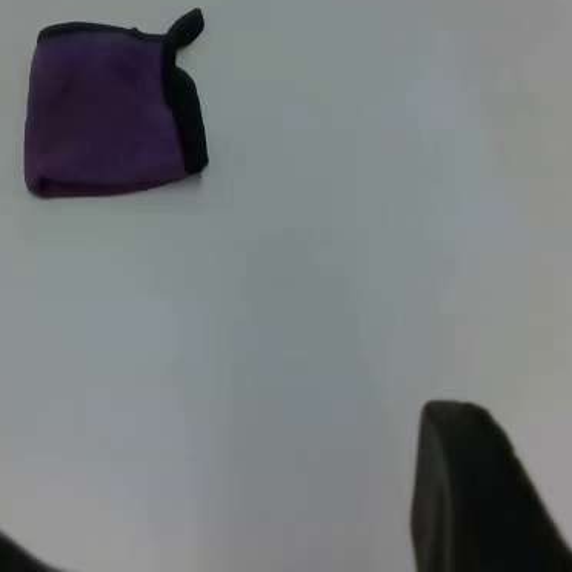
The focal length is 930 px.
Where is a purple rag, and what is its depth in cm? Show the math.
Location: (114, 111)
Opposite edges: (28, 105), (197, 101)
Apparent size = √((197 - 28)² + (105 - 101)²) = 169 px
True size ≈ 10.6 cm
Depth = focal length · true size / apparent size = 930 · 10.6 / 169 = 58.3 cm
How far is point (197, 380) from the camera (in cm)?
50.1
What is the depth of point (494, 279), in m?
0.536
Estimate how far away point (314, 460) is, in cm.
47.9
